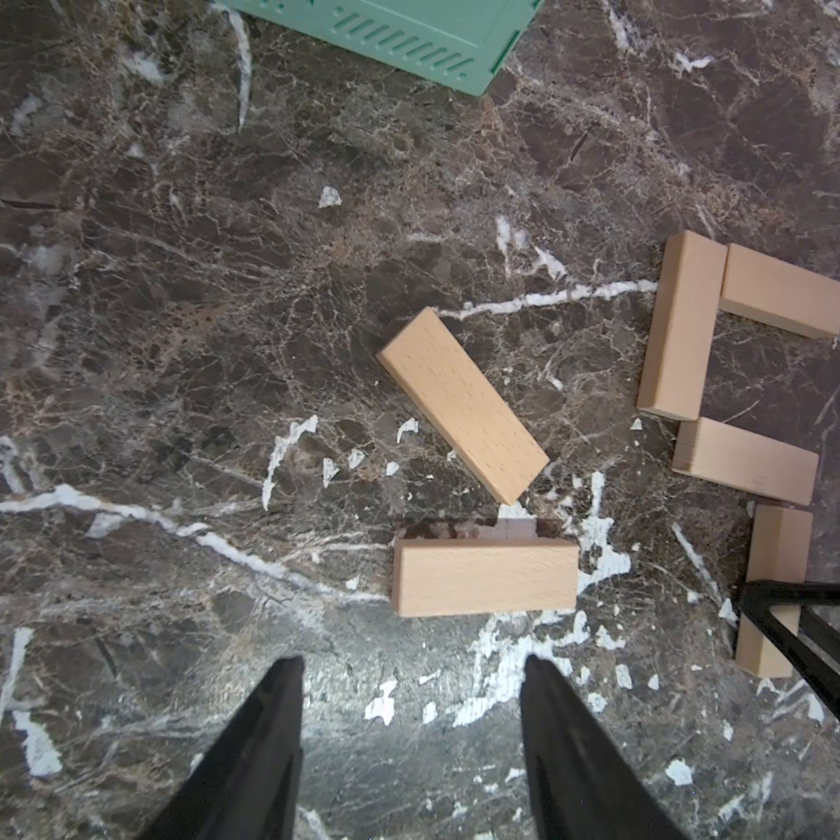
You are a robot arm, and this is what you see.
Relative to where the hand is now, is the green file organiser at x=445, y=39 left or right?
Right.
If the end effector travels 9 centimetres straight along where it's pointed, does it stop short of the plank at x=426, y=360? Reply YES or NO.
YES.
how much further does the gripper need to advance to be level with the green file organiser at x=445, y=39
17.8 centimetres.
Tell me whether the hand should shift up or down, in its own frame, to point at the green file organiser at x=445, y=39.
Up.
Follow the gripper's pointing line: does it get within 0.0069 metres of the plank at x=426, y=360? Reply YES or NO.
NO.
